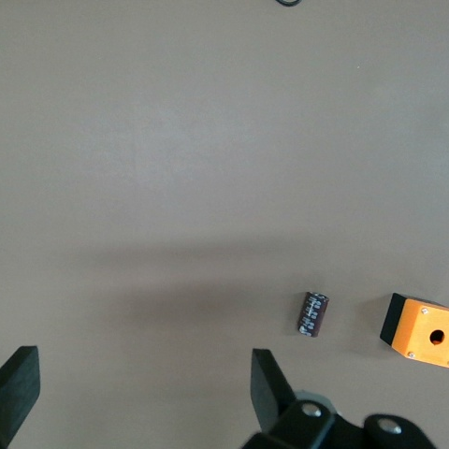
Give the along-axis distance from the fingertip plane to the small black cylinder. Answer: 35.7 cm.
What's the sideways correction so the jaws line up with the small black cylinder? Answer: 22.3 cm right.
